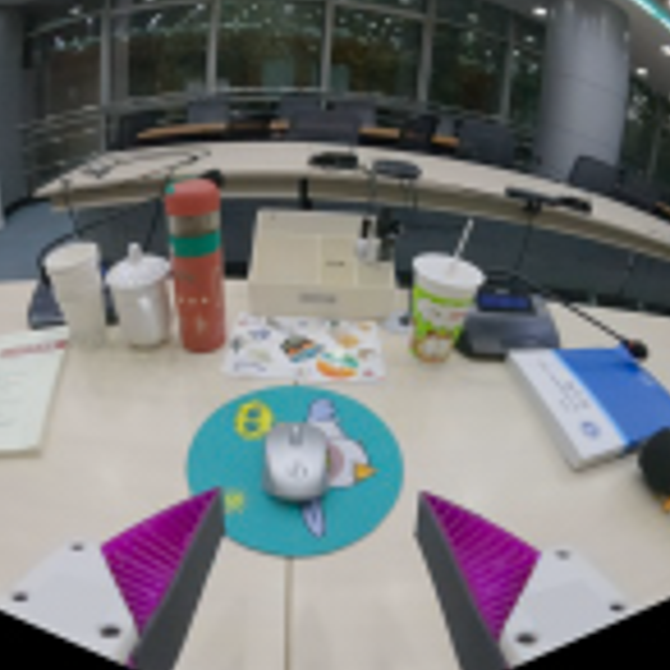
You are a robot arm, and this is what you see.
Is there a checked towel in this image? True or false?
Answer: false
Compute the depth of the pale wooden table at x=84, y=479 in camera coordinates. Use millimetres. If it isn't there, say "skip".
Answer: roughly 335 mm
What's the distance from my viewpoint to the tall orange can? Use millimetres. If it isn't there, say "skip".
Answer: roughly 458 mm
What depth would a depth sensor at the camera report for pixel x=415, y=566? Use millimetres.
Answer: roughly 305 mm
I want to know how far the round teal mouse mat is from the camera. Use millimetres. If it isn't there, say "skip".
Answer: roughly 339 mm
